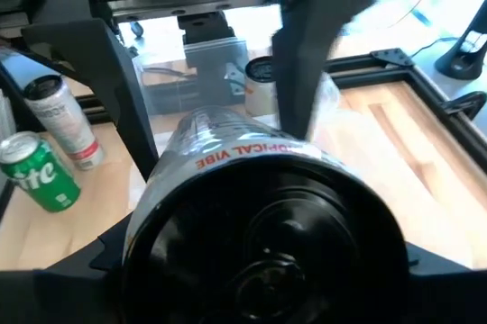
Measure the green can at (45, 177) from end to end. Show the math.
Actual size ≈ 12.8 cm
Endpoints: (6, 138), (72, 204)
Apparent size = √((72 − 6)² + (204 − 138)²) = 93 px
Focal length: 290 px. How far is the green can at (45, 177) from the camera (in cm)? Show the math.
Distance = focal length × actual size ÷ apparent size = 290 × 12.8 ÷ 93 = 39.9 cm
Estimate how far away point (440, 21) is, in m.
2.22
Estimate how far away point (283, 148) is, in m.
0.06
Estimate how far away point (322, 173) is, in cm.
6.3
